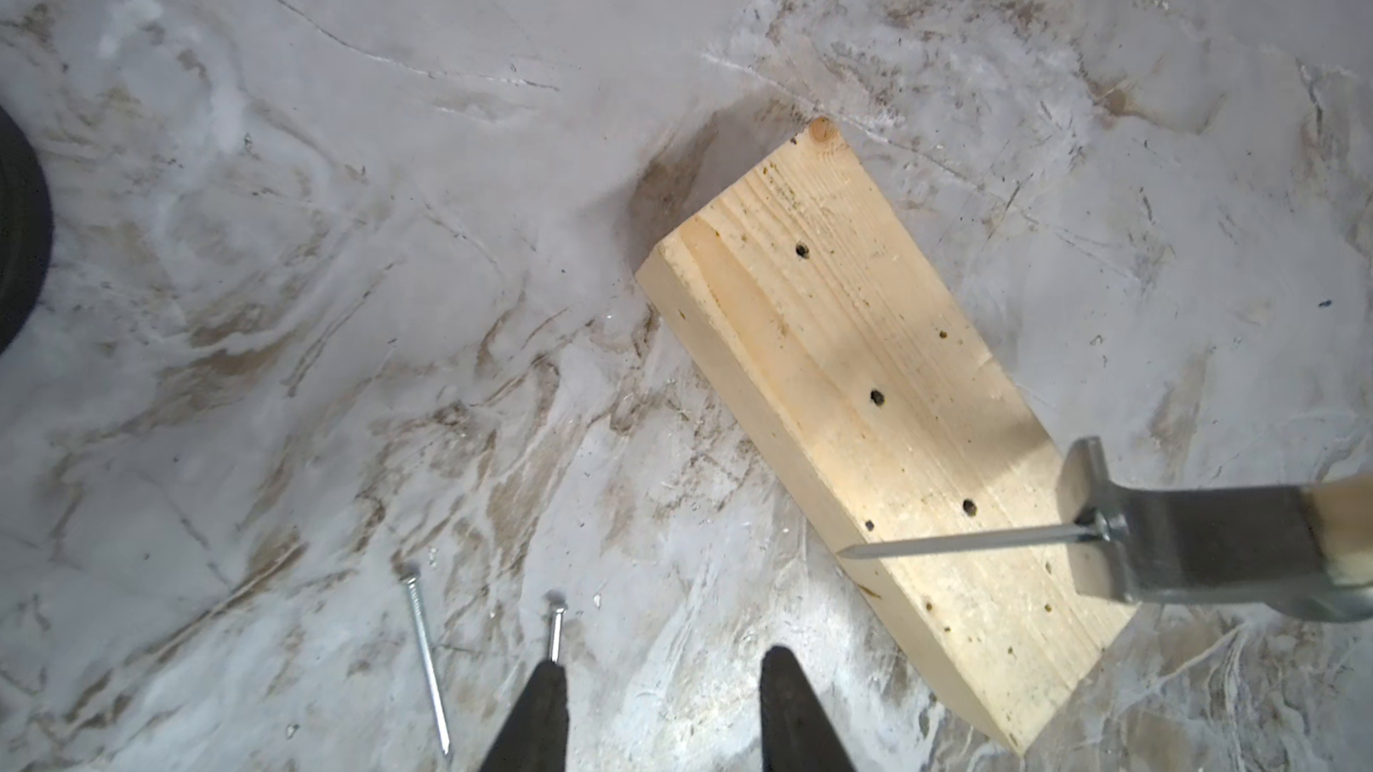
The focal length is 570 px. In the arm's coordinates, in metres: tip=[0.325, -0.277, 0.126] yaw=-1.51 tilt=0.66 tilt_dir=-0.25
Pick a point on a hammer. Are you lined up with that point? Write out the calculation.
Hammer: pixel (1320, 550)
Going straight down, the gripper lands at: (572, 567)
Offset right in the image ≈ 0.142 m
Offset up in the image ≈ 0.017 m
Image right, in the arm's axes = (cos(yaw), sin(yaw)) = (cos(-1.51), sin(-1.51)) = (0.061, -0.998)
Image up, in the arm's axes = (-sin(yaw), cos(yaw)) = (0.998, 0.061)
Move = offset right × image right + offset up × image up = 0.142 × (0.061, -0.998) + 0.017 × (0.998, 0.061) = (0.026, -0.141) m
New position = tip + move = (0.325, -0.277) + (0.026, -0.141) = (0.351, -0.418) m
Length of the move = √(0.026² + (-0.141)²) = 0.143 m
Lined up (within 0.02 m)? 0.143 ≥ 0.02, so no
